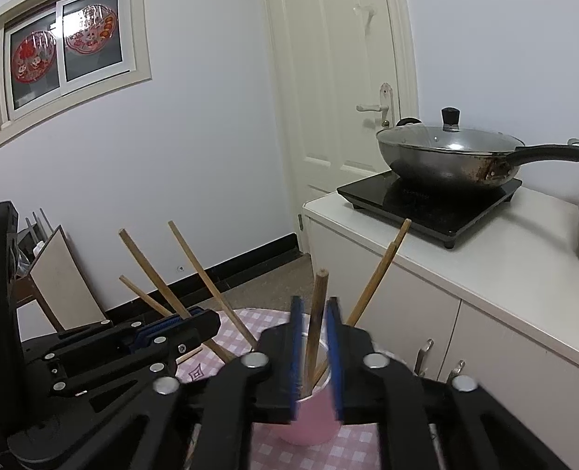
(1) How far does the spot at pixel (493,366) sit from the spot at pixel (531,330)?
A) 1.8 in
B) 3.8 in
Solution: B)
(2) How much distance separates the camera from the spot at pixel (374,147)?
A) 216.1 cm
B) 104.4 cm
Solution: B)
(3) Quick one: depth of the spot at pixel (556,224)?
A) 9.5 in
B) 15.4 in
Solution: B)
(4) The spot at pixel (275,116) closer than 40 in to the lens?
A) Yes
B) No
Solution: B)
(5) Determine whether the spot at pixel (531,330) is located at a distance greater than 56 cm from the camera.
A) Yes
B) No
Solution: B)
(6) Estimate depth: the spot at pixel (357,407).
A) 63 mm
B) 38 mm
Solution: A)
